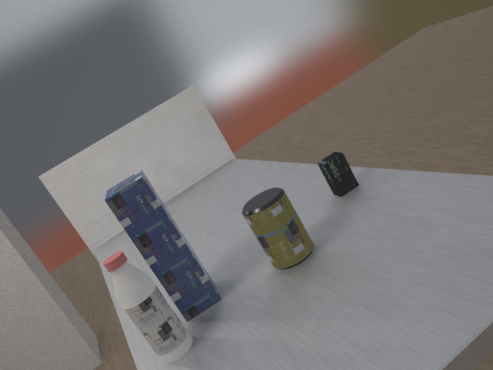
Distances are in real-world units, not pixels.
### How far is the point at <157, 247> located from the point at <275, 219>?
0.183 m.

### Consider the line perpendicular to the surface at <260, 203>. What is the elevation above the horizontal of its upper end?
89°.

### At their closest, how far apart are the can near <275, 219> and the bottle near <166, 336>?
0.165 m.

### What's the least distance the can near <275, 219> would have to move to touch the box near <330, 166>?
0.137 m.

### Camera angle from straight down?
75°.

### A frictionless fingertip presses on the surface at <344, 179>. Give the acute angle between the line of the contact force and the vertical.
90°.

